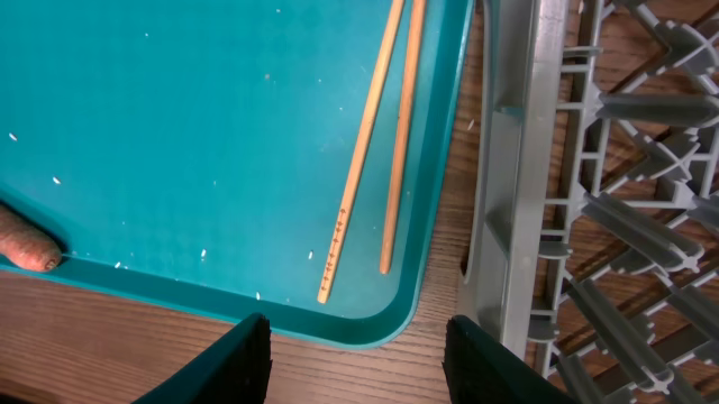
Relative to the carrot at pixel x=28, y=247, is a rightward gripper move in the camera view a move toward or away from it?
away from
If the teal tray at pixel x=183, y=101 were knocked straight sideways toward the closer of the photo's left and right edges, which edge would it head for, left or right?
left
